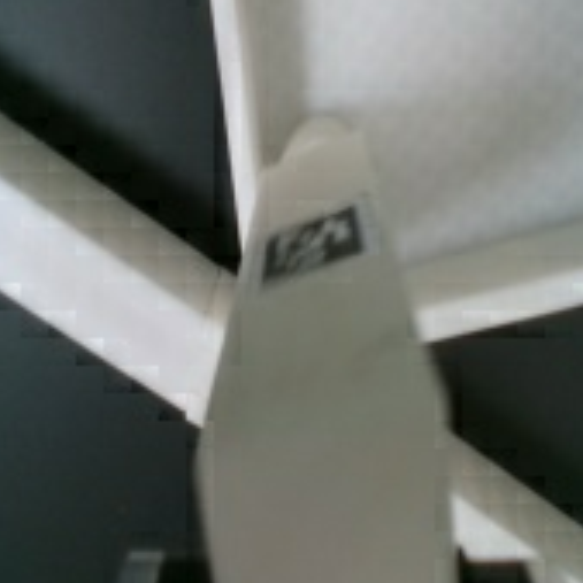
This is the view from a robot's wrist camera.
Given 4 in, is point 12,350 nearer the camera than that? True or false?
false

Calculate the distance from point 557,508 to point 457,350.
approximately 2.2 in

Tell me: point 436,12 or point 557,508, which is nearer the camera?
point 436,12

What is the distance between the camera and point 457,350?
approximately 7.9 in

